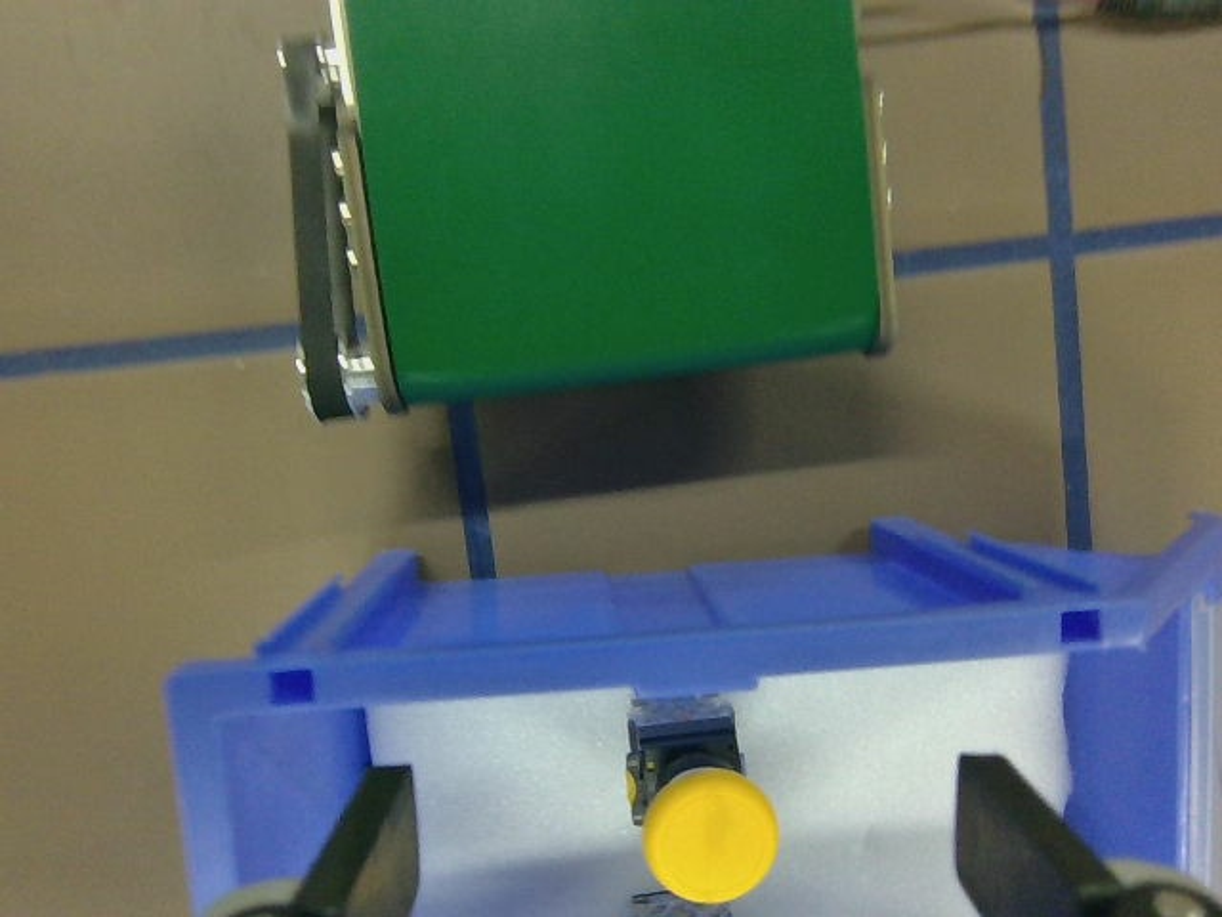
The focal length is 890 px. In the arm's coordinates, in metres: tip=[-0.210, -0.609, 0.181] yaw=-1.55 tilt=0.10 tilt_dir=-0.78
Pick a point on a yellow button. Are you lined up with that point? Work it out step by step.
Yellow button: at (711, 831)
Going straight down, the gripper lands at: (651, 693)
Gap right in the image ≈ 0.020 m
Gap up in the image ≈ -0.053 m
Image right, in the arm's axes = (cos(yaw), sin(yaw)) = (cos(-1.55), sin(-1.55)) = (0.021, -1.000)
Image up, in the arm's axes = (-sin(yaw), cos(yaw)) = (1.000, 0.021)
Move = gap right × image right + gap up × image up = 0.020 × (0.021, -1.000) + (-0.053) × (1.000, 0.021) = (-0.053, -0.021) m
Goal = tip + move = (-0.210, -0.609) + (-0.053, -0.021) = (-0.263, -0.630) m
Distance to move = √((-0.053)² + (-0.021)²) = 0.057 m
Lined up (within 0.02 m)? 0.057 ≥ 0.02, so no
